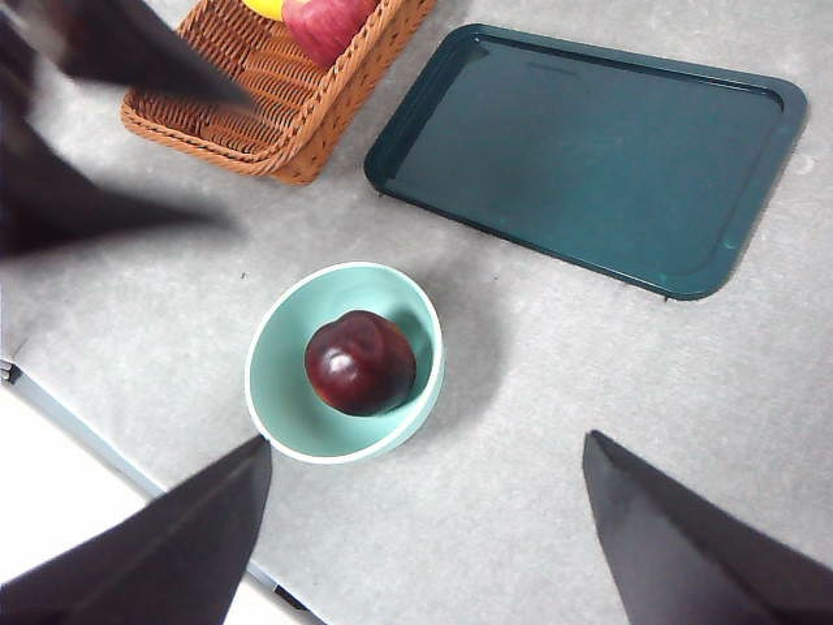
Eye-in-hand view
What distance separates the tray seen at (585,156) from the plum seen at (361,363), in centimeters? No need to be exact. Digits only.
21

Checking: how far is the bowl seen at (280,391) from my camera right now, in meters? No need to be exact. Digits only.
0.34

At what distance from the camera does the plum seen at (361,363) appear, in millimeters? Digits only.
306

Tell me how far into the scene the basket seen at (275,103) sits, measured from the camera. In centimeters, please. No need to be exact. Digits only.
51

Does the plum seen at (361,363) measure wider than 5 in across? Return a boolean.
False

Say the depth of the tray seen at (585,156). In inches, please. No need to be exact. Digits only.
16

